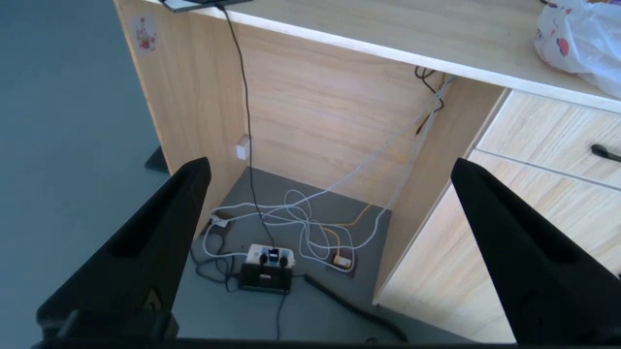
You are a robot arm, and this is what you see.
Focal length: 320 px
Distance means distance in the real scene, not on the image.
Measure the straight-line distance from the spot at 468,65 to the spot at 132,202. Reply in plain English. Roughly 4.6 feet in a straight line.
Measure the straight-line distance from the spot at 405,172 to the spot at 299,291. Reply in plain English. Roughly 2.0 feet in a straight line.
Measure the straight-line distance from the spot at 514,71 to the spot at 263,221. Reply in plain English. Roughly 3.5 feet in a straight line.
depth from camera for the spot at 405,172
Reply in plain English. That's 4.2 feet.
